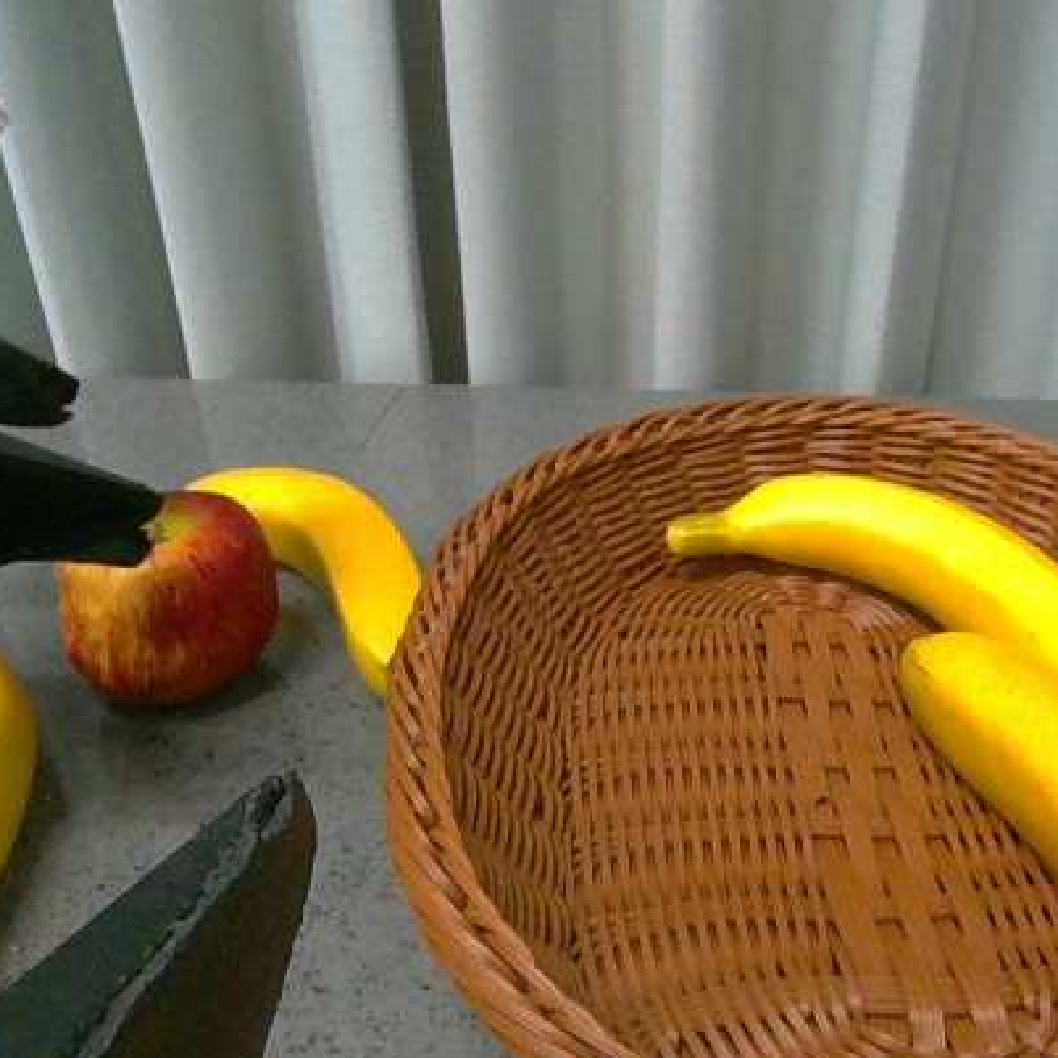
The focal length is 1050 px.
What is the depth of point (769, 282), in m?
0.639
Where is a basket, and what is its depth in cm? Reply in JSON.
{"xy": [698, 875], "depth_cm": 28.5}
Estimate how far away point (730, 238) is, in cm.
61.0
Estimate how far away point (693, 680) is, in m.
0.359
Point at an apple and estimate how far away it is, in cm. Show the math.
Pixel: (164, 627)
Opposite edges: (77, 667), (266, 543)
Size in the image = √((266 - 77)² + (667 - 543)²) = 226 px
True size ≈ 7.3 cm
Distance from the camera = focal length · true size / size in the image = 1050 · 7.3 / 226 = 33.9 cm
